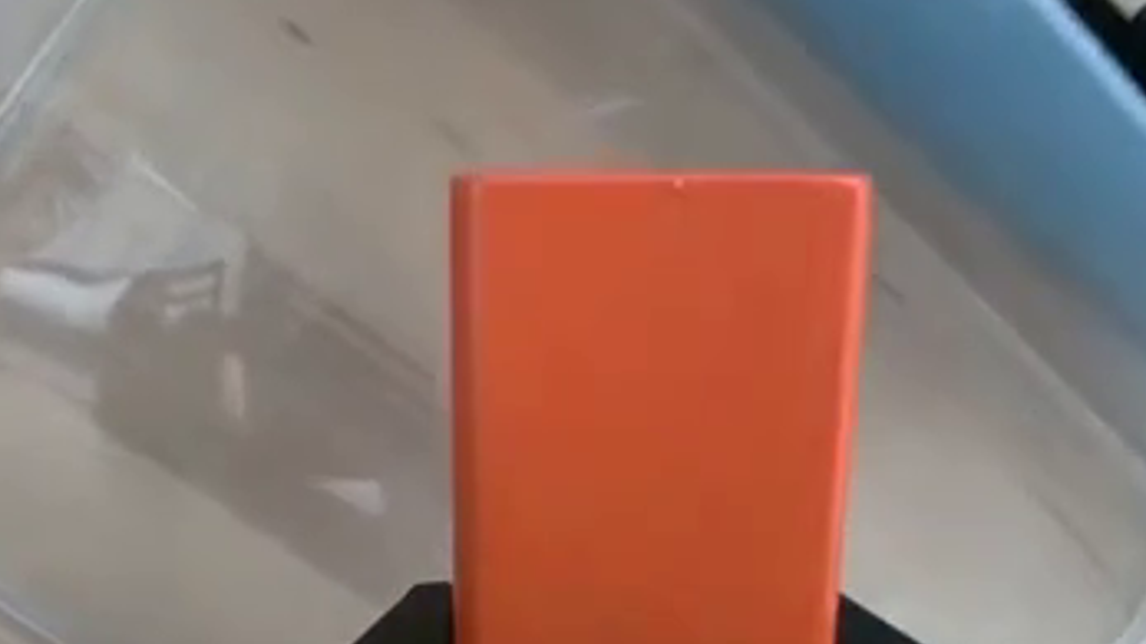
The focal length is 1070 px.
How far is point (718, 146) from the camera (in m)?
0.142
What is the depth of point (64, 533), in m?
0.151
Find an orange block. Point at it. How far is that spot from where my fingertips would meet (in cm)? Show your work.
Where the fingertips would meet: pixel (615, 623), depth ~ 10.9 cm
Orange block: pixel (662, 543), depth ~ 7.9 cm
Forward = object depth - fingertip depth = 7.9 - 10.9 = -3.0 cm
Right of the fingertips ~ 0.1 cm
Down from the fingertips ~ -1.1 cm
Straight-line distance = sqrt(forward**2 + right**2 + down**2) = sqrt((-3.0)**2 + 0.1**2 + (-1.1)**2) = 3.2 cm
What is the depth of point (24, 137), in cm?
13.3
